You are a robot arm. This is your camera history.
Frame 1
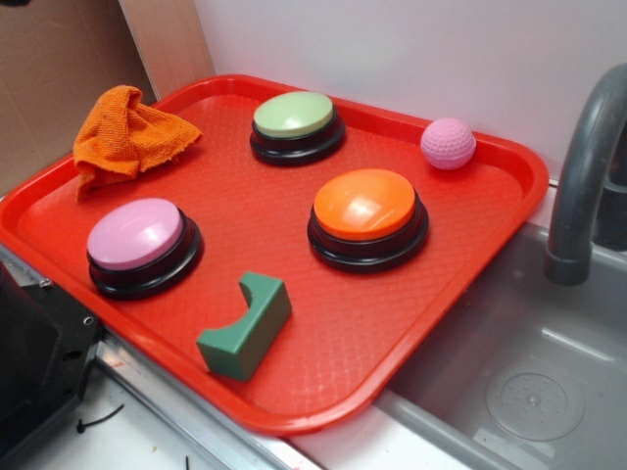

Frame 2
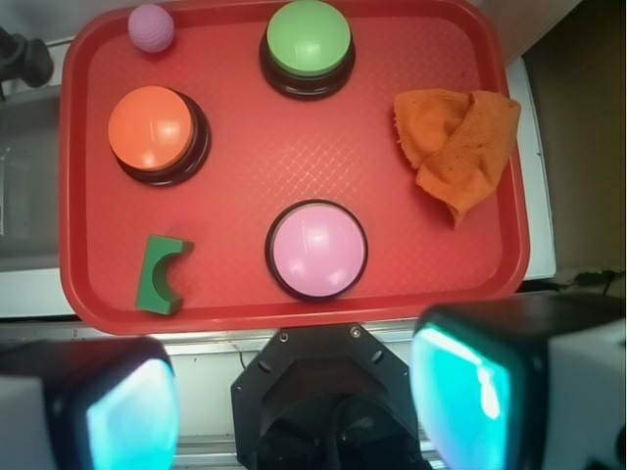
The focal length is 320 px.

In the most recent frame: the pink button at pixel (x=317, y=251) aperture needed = 8 centimeters
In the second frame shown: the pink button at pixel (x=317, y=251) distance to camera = 25 centimeters
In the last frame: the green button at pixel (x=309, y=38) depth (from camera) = 26 centimeters
